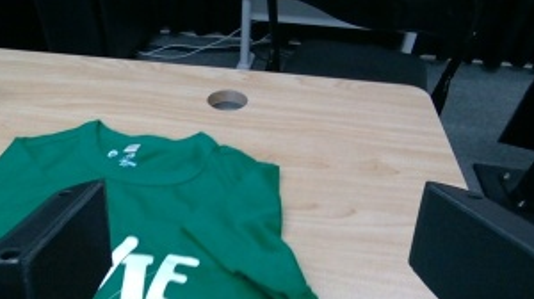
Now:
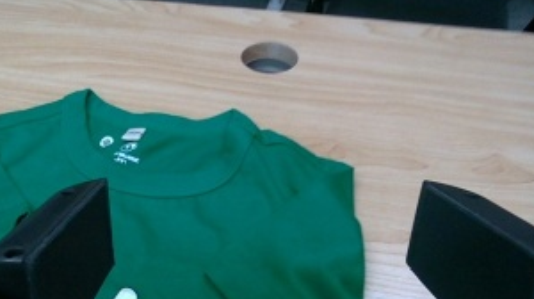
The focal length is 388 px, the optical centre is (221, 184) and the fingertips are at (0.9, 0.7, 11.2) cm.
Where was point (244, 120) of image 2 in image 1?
[208, 139]
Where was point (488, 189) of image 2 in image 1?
[367, 179]
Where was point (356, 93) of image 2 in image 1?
[286, 123]
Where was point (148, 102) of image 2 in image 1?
[141, 129]
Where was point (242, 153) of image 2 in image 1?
[206, 159]
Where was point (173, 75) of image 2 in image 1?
[158, 112]
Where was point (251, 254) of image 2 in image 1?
[211, 215]
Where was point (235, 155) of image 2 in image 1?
[202, 160]
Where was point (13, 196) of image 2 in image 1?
[50, 187]
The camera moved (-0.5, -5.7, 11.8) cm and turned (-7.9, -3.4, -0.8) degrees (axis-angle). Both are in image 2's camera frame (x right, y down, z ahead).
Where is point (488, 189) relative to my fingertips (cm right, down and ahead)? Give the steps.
In image 1: (367, 179)
Lens distortion: small
Corrected for the turn = (367, 179) rotated by (7.9, 3.4, 0.8) degrees = (396, 127)
Disparity in x = 396 - 488 = -92 px
Pixels from centre = 396 - 221 = 175 px
Depth = (focal length · move right - pixels from centre · move ahead) / disparity = (388 · (-0.5) - 175 · 11.8) / (-92) = (-194 - 2065) / (-92) = -2259 / (-92) = 24.6 cm
Right of the camera = (x - centre x) · depth / focal length = (488 - 221) · 24.6 / 388 = 16.9 cm
Down from the camera = (y - centre y) · depth / focal length = (189 - 184) · 24.6 / 388 = 0.3 cm
Offset = (right, down, depth) - fingertips = (16.9, 0.3, 24.6) - (0.9, 0.7, 11.2) = (16.0, -0.4, 13.4) cm
Between the fingers? no
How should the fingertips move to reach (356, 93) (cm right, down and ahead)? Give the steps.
In image 1: (286, 123)
Lens distortion: small
Corrected for the turn = (286, 123) rotated by (7.9, 3.4, 0.8) degrees = (314, 67)
Disparity in x = 314 - 356 = -42 px
Pixels from centre = 314 - 221 = 93 px
Depth = (focal length · move right - pixels from centre · move ahead) / disparity = (388 · (-0.5) - 93 · 11.8) / (-42) = (-194 - 1097.4) / (-42) = -1291.4 / (-42) = 30.7 cm
Right of the camera = (x - centre x) · depth / focal length = (356 - 221) · 30.7 / 388 = 10.7 cm
Down from the camera = (y - centre y) · depth / focal length = (93 - 184) · 30.7 / 388 = -7.2 cm
Offset = (right, down, depth) - fingertips = (10.7, -7.2, 30.7) - (0.9, 0.7, 11.2) = (9.8, -7.9, 19.5) cm
Between the fingers? no
